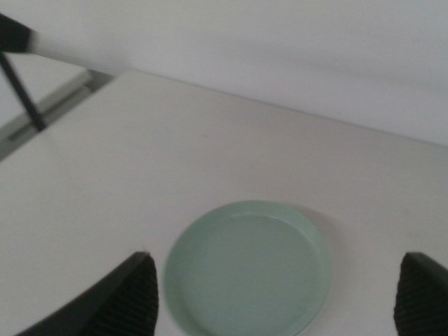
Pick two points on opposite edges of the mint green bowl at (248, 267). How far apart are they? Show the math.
Real size ≈ 19.0 cm
Edges: (165, 268), (329, 268)
Size in the image = 329 - 165 = 164 px
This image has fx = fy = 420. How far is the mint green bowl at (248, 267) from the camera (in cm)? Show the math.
Distance from the camera = focal length × real size / size in the image = 420 × 19.0 / 164 = 48.7 cm
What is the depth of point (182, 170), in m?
0.62
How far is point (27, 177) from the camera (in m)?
0.67
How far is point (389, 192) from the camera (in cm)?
54.0
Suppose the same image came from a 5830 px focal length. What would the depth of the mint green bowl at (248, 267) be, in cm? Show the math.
Distance from the camera = focal length × real size / size in the image = 5830 × 19.0 / 164 = 675.4 cm
